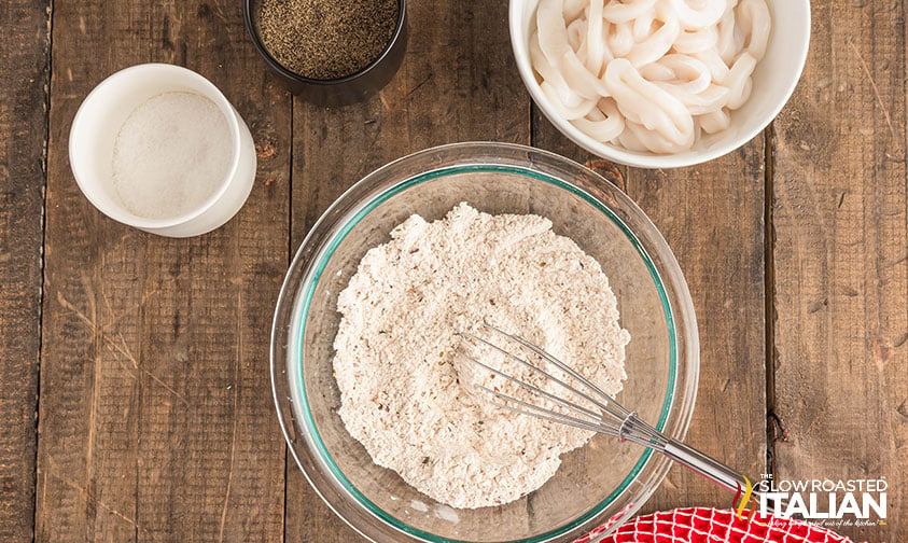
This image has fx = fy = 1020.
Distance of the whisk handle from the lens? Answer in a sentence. The scene depth at the whisk handle is 49.7 cm.
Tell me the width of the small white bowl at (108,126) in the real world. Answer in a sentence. The small white bowl at (108,126) measures 9.2 cm across.
